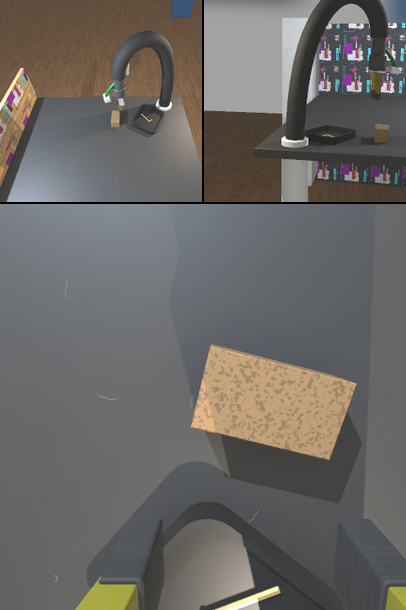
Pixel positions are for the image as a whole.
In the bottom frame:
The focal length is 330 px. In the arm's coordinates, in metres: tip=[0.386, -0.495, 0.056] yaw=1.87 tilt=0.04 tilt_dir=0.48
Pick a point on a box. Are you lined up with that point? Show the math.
Box: at (271, 403)
Where the gripper would land: (228, 423)
Offset right in the picture ≈ 0.022 m
Offset up in the picture ≈ 0.025 m
Picture right, in the arm's axes = (cos(yaw), sin(yaw)) = (cos(1.87), sin(1.87)) = (-0.295, 0.956)
Picture up, in the arm's axes = (-sin(yaw), cos(yaw)) = (-0.956, -0.295)
Move = offset right × picture right + offset up × picture up = 0.022 × (-0.295, 0.956) + 0.025 × (-0.956, -0.295) = (-0.030, 0.014) m
New position = tip + move = (0.386, -0.495) + (-0.030, 0.014) = (0.356, -0.481) m
Distance to move = √((-0.030)² + 0.014²) = 0.033 m
Lined up (within 0.02 m)? 0.033 ≥ 0.02, so no
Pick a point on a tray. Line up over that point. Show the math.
Tray: at (238, 575)
Where the gripper would land: (228, 423)
Offset right in the picture ≈ 0.010 m
Offset up in the picture ≈ -0.124 m
Picture right, in the arm's axes = (cos(yaw), sin(yaw)) = (cos(1.87), sin(1.87)) = (-0.295, 0.956)
Picture up, in the arm's axes = (-sin(yaw), cos(yaw)) = (-0.956, -0.295)
Move = offset right × picture right + offset up × picture up = 0.010 × (-0.295, 0.956) + (-0.124) × (-0.956, -0.295) = (0.116, 0.046) m
New position = tip + move = (0.386, -0.495) + (0.116, 0.046) = (0.502, -0.449) m
Distance to move = √(0.116² + 0.046²) = 0.125 m
Already lined up (within 0.02 m)? 0.125 ≥ 0.02, so no
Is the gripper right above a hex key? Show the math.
Hex key: at (236, 606)
Where the gripper would land: (228, 423)
Offset right in the picture ≈ 0.008 m
Offset up in the picture ≈ -0.149 m
Picture right, in the arm's axes = (cos(yaw), sin(yaw)) = (cos(1.87), sin(1.87)) = (-0.295, 0.956)
Picture up, in the arm's axes = (-sin(yaw), cos(yaw)) = (-0.956, -0.295)
Move = offset right × picture right + offset up × picture up = 0.008 × (-0.295, 0.956) + (-0.149) × (-0.956, -0.295) = (0.140, 0.052) m
New position = tip + move = (0.386, -0.495) + (0.140, 0.052) = (0.526, -0.443) m
Distance to move = √(0.140² + 0.052²) = 0.149 m
Lined up (within 0.02 m)? 0.149 ≥ 0.02, so no
